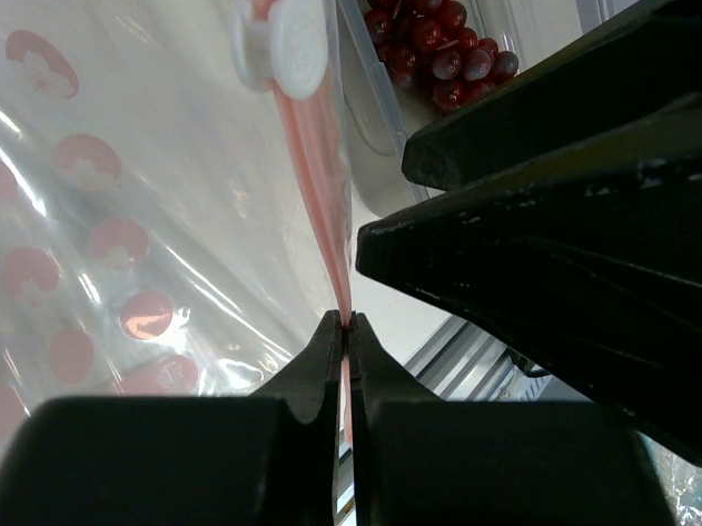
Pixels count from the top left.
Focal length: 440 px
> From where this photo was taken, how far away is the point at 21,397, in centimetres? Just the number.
20.0
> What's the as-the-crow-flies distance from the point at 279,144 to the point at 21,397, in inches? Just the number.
7.6
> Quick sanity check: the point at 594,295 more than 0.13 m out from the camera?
no
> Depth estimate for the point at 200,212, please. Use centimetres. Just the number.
25.0
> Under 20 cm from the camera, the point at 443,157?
yes
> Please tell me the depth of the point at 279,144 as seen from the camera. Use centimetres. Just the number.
28.1
